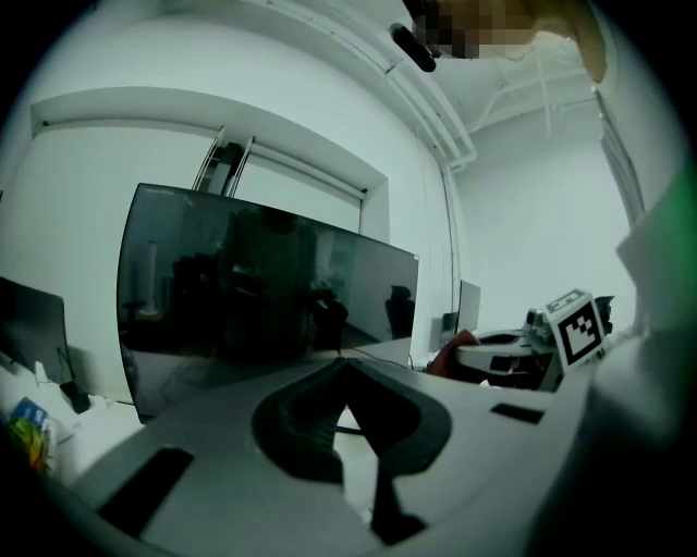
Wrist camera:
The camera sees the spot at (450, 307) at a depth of 139 cm.
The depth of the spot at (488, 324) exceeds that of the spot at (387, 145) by 47 cm.
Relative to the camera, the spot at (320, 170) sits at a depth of 79 cm.
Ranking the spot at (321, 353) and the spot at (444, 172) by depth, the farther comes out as the spot at (444, 172).
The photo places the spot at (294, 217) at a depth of 25 cm.
